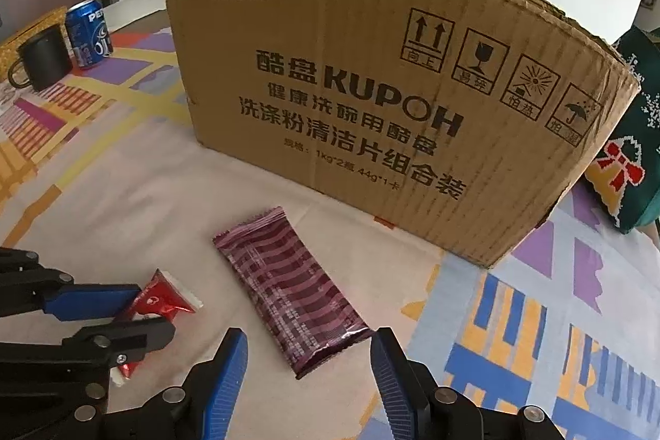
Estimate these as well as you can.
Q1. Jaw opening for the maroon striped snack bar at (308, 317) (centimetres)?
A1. 4.0 centimetres.

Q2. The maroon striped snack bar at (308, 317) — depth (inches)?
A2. 6.1 inches.

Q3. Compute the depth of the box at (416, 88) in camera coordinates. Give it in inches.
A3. 4.3 inches.

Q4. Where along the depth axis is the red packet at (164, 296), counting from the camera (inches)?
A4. 5.8 inches.

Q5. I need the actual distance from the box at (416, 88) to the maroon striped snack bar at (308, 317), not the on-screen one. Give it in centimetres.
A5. 11.6 centimetres.

